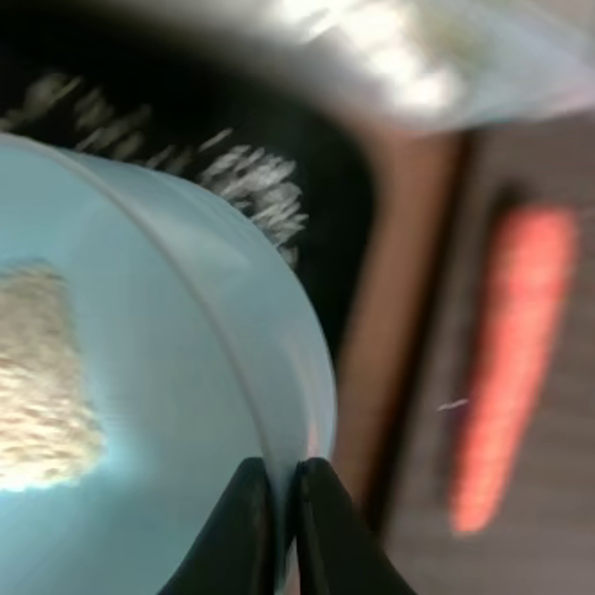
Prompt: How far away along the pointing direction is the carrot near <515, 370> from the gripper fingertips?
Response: ~118 millimetres.

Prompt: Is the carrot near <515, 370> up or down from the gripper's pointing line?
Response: Down.

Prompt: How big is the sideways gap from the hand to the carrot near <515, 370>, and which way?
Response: Right 91 millimetres.

